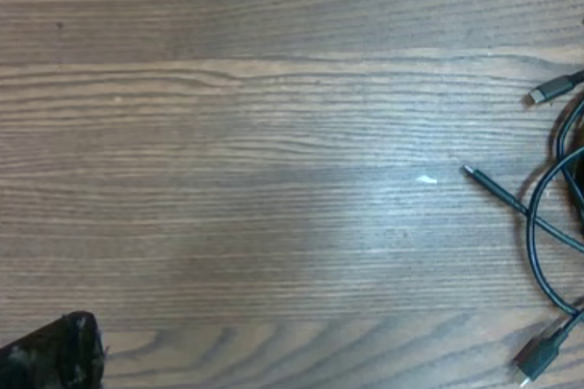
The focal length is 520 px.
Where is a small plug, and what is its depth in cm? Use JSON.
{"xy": [540, 352], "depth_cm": 30.0}
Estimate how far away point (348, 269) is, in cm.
31.6
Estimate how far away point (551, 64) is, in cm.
33.5
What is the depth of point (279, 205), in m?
0.319
